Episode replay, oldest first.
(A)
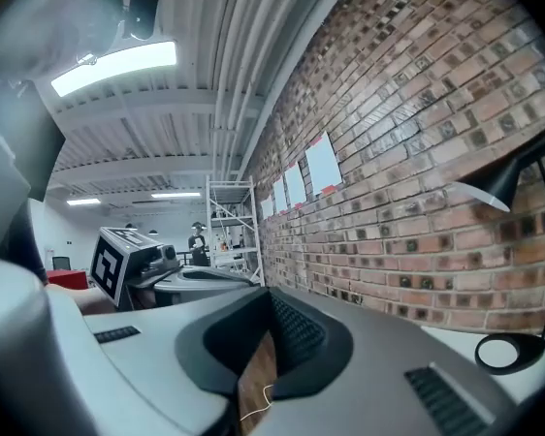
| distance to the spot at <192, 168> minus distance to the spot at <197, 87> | 1.34 m. |
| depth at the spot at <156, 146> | 2.08 m. |
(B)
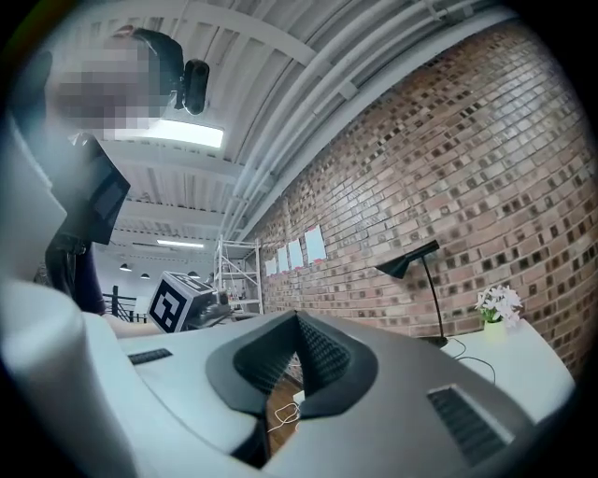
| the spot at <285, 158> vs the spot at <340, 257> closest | The spot at <340, 257>. |
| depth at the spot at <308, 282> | 1.22 m. |
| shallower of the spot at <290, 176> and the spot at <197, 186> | The spot at <290, 176>. |
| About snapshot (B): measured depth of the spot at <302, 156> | 1.52 m. |
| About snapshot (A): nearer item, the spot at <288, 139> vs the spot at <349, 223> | The spot at <349, 223>. |
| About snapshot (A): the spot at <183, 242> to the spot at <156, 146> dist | 2.38 m. |
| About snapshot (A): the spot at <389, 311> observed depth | 0.42 m. |
